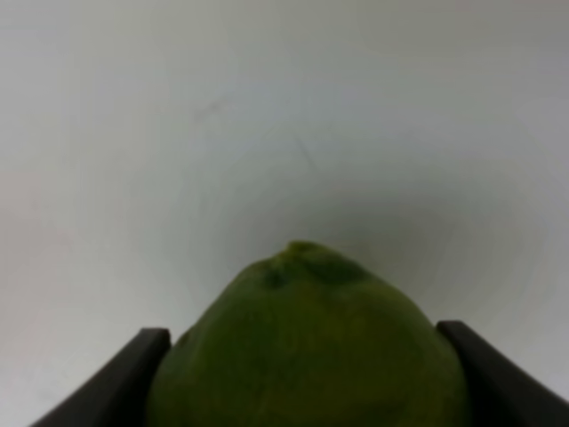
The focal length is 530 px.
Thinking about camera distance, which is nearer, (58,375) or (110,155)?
(58,375)

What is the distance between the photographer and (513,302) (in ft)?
0.49

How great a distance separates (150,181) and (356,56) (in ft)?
0.21

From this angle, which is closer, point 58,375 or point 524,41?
point 58,375

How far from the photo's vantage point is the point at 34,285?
0.16m

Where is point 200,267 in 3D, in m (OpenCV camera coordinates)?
(-0.024, 0.014, 0.154)

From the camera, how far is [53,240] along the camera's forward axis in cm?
15.5

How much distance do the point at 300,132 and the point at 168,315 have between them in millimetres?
65

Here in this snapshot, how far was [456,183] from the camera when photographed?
14.6cm

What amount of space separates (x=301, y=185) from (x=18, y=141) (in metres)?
0.08

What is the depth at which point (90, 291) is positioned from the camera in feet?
0.51

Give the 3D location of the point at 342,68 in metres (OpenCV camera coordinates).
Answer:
(0.016, -0.040, 0.142)

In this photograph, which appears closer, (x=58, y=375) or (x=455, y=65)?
(x=58, y=375)

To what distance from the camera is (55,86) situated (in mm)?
147

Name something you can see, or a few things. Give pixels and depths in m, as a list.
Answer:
- plain white tabletop [266, 106]: 0.145 m

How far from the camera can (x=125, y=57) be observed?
14.5 centimetres

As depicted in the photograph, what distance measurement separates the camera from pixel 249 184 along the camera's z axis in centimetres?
14.9

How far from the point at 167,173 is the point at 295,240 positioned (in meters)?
0.04
